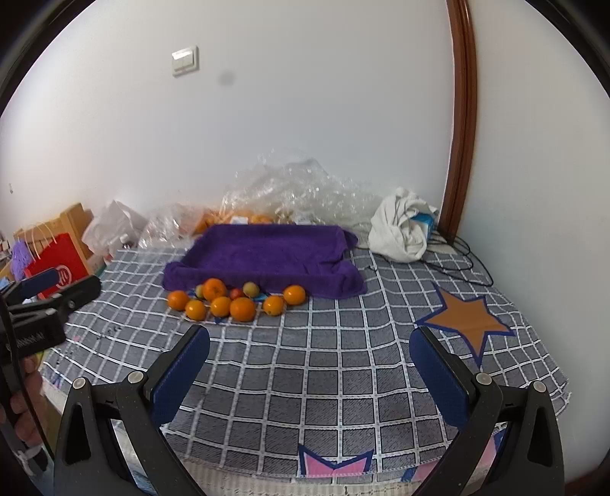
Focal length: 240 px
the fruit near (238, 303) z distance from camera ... 35 centimeters
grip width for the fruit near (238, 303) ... 4 centimeters
